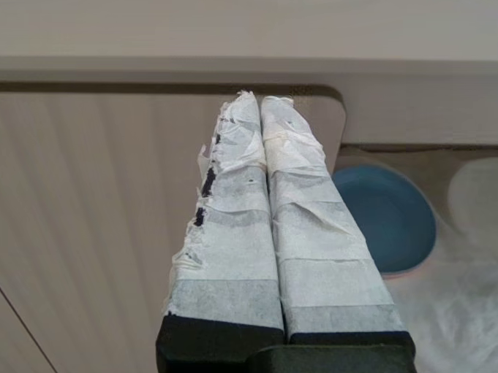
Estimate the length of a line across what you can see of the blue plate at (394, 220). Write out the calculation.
True span ≈ 17.7 cm
Edge pixels: (367, 166), (418, 265)
Span in pixels = √((418 - 367)² + (265 - 166)²) = 111 px
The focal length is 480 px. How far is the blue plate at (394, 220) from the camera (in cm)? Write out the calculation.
Distance = focal length × true span / span in pixels = 480 × 17.7 / 111 = 76.5 cm
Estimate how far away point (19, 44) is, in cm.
37.9
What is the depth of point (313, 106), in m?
0.39
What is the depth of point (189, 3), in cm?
42.3
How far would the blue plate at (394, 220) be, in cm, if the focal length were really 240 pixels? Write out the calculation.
Distance = focal length × true span / span in pixels = 240 × 17.7 / 111 = 38.3 cm
